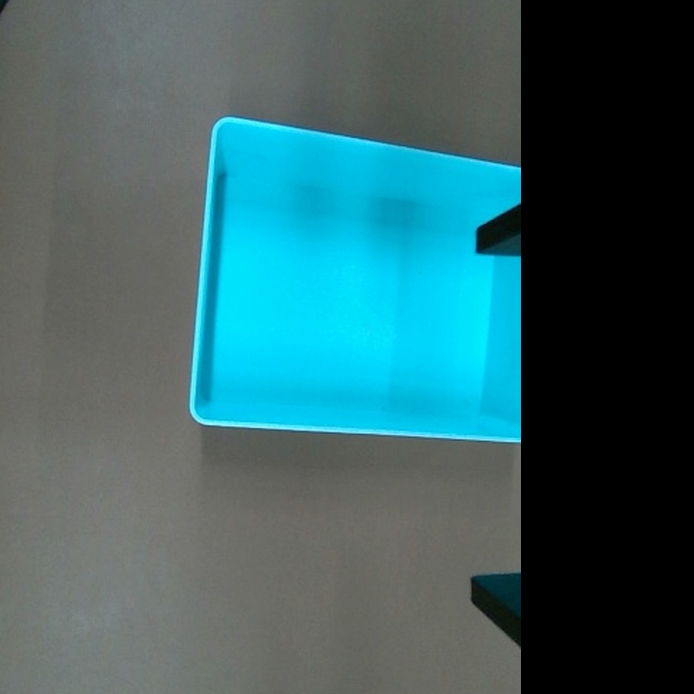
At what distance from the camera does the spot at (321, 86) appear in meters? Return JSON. {"estimate_m": 0.544}
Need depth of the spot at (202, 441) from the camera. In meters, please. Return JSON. {"estimate_m": 0.522}
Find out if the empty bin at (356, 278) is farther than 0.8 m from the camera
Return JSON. {"estimate": false}
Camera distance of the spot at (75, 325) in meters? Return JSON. {"estimate_m": 0.507}
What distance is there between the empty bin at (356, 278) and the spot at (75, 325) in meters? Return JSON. {"estimate_m": 0.272}
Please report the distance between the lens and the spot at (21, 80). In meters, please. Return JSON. {"estimate_m": 0.505}
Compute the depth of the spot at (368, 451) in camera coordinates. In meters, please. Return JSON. {"estimate_m": 0.545}
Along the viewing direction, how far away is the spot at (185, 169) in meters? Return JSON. {"estimate_m": 0.524}
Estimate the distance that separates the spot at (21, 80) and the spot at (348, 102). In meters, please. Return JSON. {"estimate_m": 0.303}
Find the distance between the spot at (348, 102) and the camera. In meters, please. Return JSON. {"estimate_m": 0.547}
